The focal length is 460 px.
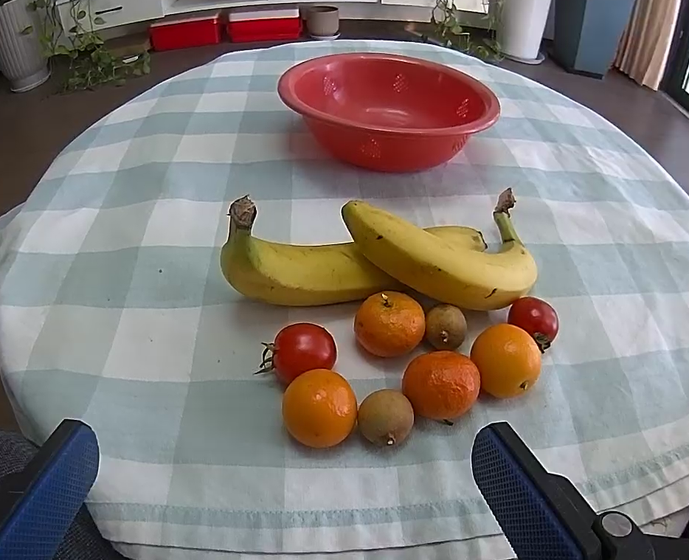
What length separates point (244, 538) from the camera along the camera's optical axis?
0.17 meters

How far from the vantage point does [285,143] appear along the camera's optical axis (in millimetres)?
406

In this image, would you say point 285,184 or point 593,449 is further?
point 285,184

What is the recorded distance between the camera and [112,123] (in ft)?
1.44

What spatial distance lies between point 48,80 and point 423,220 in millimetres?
2350

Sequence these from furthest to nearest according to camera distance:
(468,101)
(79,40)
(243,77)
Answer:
(79,40)
(243,77)
(468,101)

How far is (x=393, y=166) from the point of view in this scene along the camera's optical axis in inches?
14.15

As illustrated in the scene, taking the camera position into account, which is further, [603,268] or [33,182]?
[33,182]

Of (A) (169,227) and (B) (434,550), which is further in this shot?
(A) (169,227)

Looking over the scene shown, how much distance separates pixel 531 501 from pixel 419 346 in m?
0.18

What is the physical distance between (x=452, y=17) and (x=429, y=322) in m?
2.01

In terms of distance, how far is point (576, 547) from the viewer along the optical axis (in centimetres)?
6.3

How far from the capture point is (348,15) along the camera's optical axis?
6.909 feet

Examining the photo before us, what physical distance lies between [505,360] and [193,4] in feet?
7.21

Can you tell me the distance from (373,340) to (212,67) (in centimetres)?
48.0

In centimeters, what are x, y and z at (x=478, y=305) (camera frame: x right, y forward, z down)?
(7.6, 25.1, 1.4)

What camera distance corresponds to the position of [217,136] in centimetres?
41.1

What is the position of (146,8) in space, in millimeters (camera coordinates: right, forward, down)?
(-849, 1657, -1252)

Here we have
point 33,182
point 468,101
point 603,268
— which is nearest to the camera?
point 603,268

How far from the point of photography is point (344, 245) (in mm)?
270

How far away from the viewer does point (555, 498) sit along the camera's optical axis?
78 millimetres

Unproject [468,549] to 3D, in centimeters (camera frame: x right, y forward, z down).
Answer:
(5.9, 17.4, 11.9)

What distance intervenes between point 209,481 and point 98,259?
190 mm
